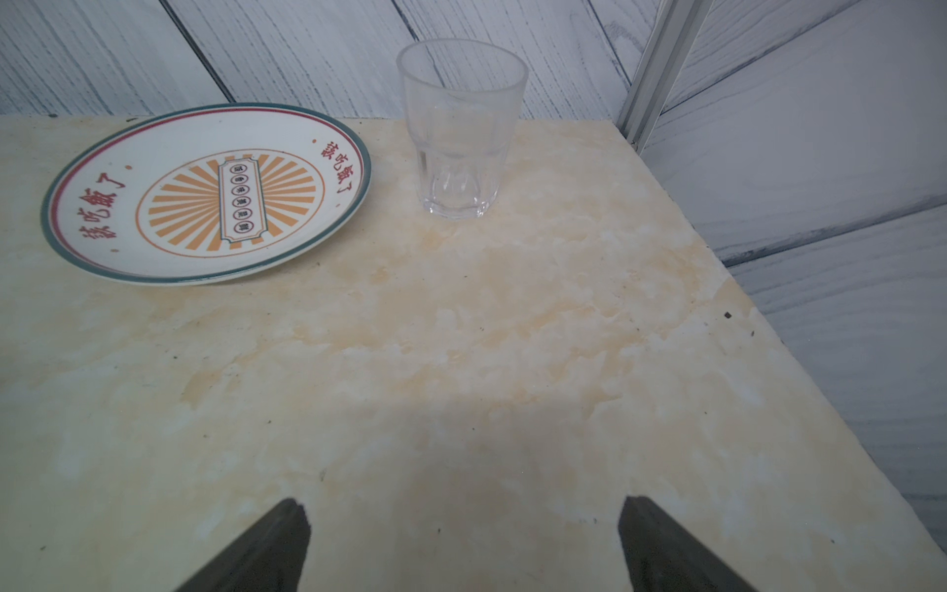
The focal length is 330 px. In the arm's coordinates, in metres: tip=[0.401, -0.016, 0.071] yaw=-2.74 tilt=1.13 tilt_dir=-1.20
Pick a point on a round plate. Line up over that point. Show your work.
Round plate: at (168, 134)
Spot straight below the gripper: (458, 526)
Gap right in the image ≈ -0.226 m
Gap up in the image ≈ 0.228 m
Image right, in the arm's axes = (cos(yaw), sin(yaw)) = (cos(-2.74), sin(-2.74)) = (-0.920, -0.391)
Image up, in the arm's axes = (-sin(yaw), cos(yaw)) = (0.391, -0.920)
Move = gap right × image right + gap up × image up = -0.226 × (-0.920, -0.391) + 0.228 × (0.391, -0.920) = (0.297, -0.121) m
Goal = tip + move = (0.401, -0.016) + (0.297, -0.121) = (0.698, -0.137) m
Length of the move = √(0.297² + (-0.121)²) = 0.321 m
Lined up already (within 0.02 m)? 0.321 ≥ 0.02, so no
